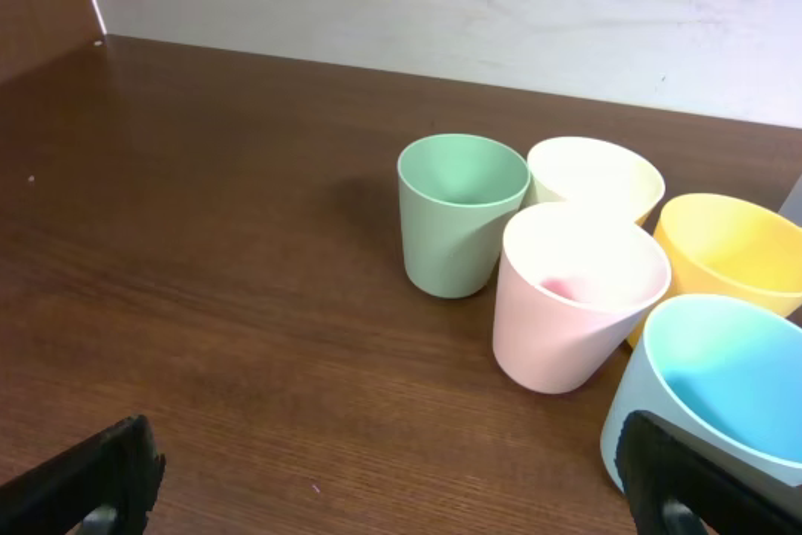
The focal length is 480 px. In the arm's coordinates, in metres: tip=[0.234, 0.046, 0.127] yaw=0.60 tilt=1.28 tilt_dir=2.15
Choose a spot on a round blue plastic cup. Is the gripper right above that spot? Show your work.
Round blue plastic cup: at (734, 373)
Spot straight below the gripper: below the image
Offset right in the image ~ 0.162 m
Offset up in the image ~ 0.082 m
Image right, in the arm's axes = (cos(yaw), sin(yaw)) = (cos(0.60), sin(0.60)) = (0.825, 0.565)
Image up, in the arm's axes = (-sin(yaw), cos(yaw)) = (-0.565, 0.825)
Move = offset right * image right + offset up * image up = 0.162 * (0.825, 0.565) + 0.082 * (-0.565, 0.825) = (0.087, 0.159) m
Goal = tip + move = (0.234, 0.046) + (0.087, 0.159) = (0.321, 0.205) m
Distance to move = sqrt(0.087**2 + 0.159**2) = 0.181 m
Lined up (within 0.02 m)? 0.181 >= 0.02, so no
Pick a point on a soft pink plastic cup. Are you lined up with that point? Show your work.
Soft pink plastic cup: at (585, 277)
Spot straight below the gripper: below the image
Offset right in the image ~ 0.113 m
Offset up in the image ~ 0.149 m
Image right, in the arm's axes = (cos(yaw), sin(yaw)) = (cos(0.60), sin(0.60)) = (0.825, 0.565)
Image up, in the arm's axes = (-sin(yaw), cos(yaw)) = (-0.565, 0.825)
Move = offset right * image right + offset up * image up = 0.113 * (0.825, 0.565) + 0.149 * (-0.565, 0.825) = (0.009, 0.187) m
Goal = tip + move = (0.234, 0.046) + (0.009, 0.187) = (0.243, 0.233) m
Distance to move = sqrt(0.009**2 + 0.187**2) = 0.187 m
Lined up (within 0.02 m)? 0.187 >= 0.02, so no
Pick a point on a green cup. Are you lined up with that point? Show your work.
Green cup: at (462, 171)
Spot straight below the gripper: below the image
Offset right in the image ~ 0.048 m
Offset up in the image ~ 0.224 m
Image right, in the arm's axes = (cos(yaw), sin(yaw)) = (cos(0.60), sin(0.60)) = (0.825, 0.565)
Image up, in the arm's axes = (-sin(yaw), cos(yaw)) = (-0.565, 0.825)
Move = offset right * image right + offset up * image up = 0.048 * (0.825, 0.565) + 0.224 * (-0.565, 0.825) = (-0.087, 0.212) m
Goal = tip + move = (0.234, 0.046) + (-0.087, 0.212) = (0.147, 0.258) m
Distance to move = sqrt((-0.087)**2 + 0.212**2) = 0.229 m
Lined up (within 0.02 m)? 0.229 >= 0.02, so no
